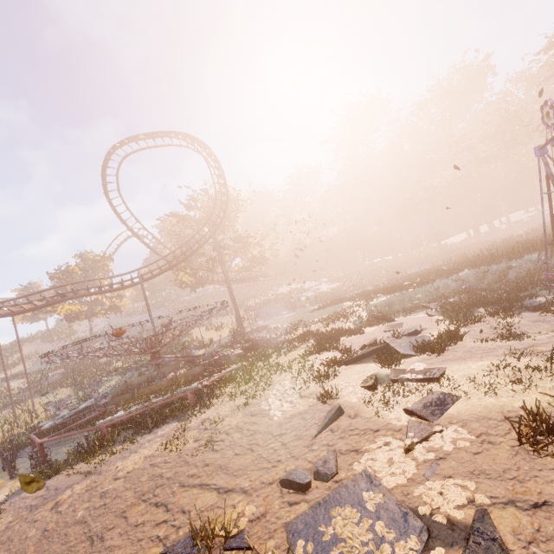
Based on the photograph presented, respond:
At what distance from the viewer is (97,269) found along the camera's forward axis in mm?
41156

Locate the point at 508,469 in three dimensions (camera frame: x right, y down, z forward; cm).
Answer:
(336, 280, 402)

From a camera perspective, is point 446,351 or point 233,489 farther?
point 446,351

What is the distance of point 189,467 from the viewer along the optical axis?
6484mm

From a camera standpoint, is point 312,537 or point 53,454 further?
point 53,454

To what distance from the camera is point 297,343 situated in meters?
18.1

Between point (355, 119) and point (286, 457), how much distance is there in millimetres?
76245

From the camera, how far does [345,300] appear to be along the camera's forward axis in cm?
2897

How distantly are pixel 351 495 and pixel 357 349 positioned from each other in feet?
30.6

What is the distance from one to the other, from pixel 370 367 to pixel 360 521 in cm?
670

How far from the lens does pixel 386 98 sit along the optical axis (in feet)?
205

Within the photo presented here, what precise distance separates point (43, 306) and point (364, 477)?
27023 mm

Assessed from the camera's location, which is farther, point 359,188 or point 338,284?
point 359,188

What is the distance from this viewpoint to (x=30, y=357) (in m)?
48.1

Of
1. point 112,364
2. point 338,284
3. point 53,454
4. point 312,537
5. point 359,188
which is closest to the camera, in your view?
point 312,537

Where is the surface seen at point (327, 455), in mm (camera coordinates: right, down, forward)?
(1000, 3529, 5469)

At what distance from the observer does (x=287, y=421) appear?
25.9ft

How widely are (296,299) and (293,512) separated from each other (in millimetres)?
40961

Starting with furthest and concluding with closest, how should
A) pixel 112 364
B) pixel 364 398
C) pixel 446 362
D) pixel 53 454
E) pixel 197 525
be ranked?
pixel 112 364, pixel 53 454, pixel 446 362, pixel 364 398, pixel 197 525

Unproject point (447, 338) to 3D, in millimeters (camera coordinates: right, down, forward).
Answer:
(5916, 2142, 9586)

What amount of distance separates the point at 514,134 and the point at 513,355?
204 feet

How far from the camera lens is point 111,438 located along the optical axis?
971 cm

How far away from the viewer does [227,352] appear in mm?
19344
